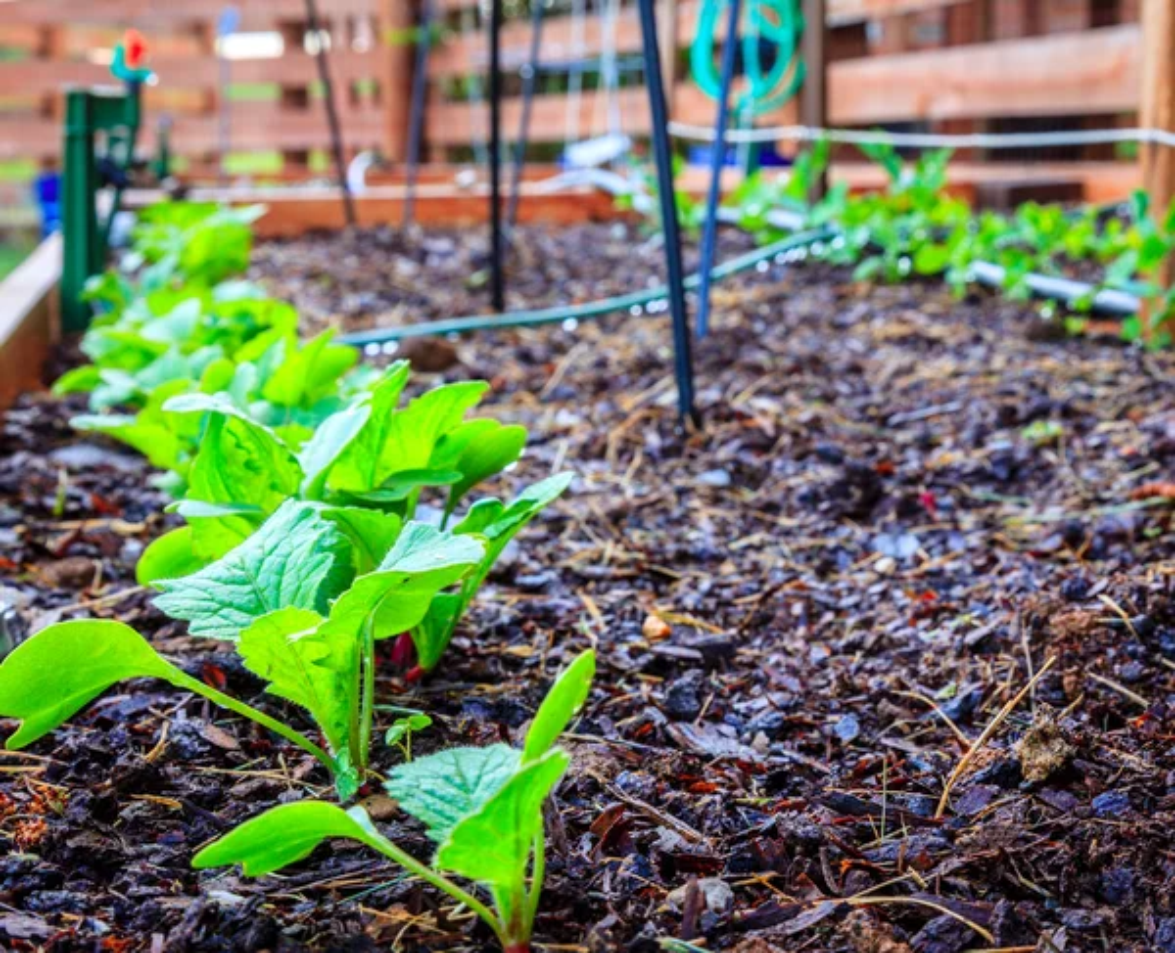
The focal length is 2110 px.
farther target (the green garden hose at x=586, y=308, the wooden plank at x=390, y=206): the wooden plank
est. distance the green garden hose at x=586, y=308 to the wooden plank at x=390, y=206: 1.5 meters
